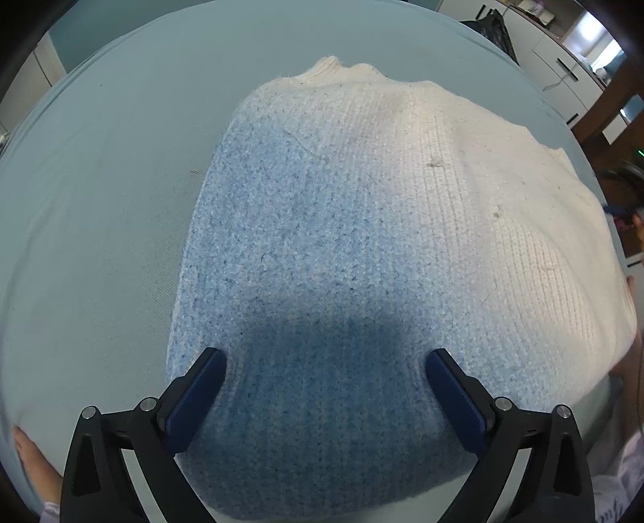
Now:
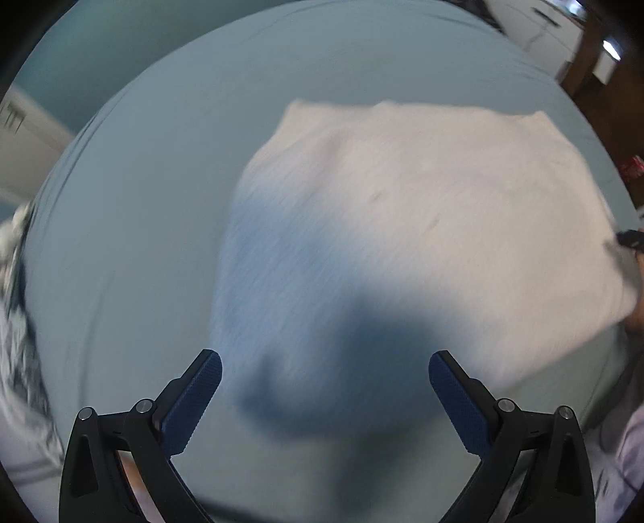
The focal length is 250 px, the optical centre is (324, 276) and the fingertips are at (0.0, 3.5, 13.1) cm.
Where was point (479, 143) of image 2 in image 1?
[520, 153]
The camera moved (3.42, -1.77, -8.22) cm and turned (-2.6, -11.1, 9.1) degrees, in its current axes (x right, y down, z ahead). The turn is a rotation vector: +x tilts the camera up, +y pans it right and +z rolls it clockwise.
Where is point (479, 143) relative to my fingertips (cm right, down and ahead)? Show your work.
In image 1: (520, 153)
Lens distortion: too large to triangulate
Depth by eye ≈ 20.2 cm
Right of the camera ≈ 16.7 cm
Down from the camera ≈ -14.4 cm
From the fingertips = (right, down, depth) − fingertips = (16.7, -14.4, 20.2) − (0.0, 3.5, 13.1) = (16.7, -17.9, 7.1) cm
Between the fingers? no
